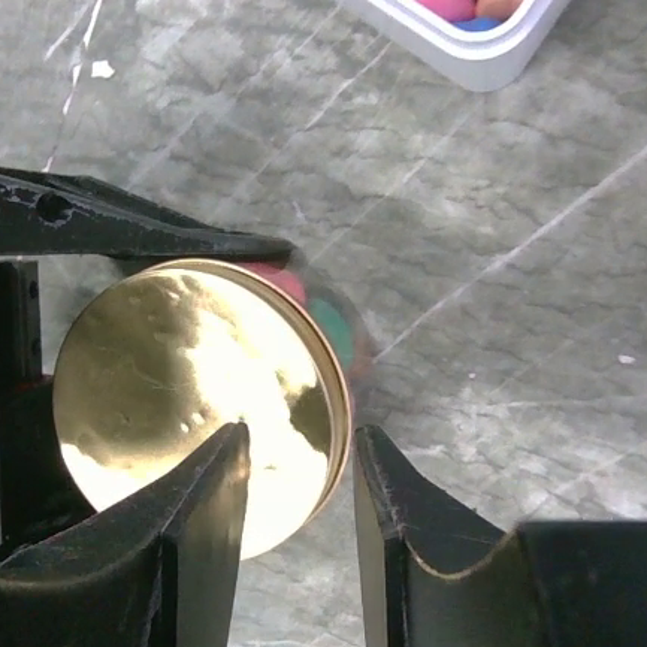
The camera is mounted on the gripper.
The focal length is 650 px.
forward distance from the fingertips along the approach axis to the gold lid @ (196, 351):
26 millimeters
the gold lid @ (196, 351) horizontal offset from tool tip:
left 27 millimeters
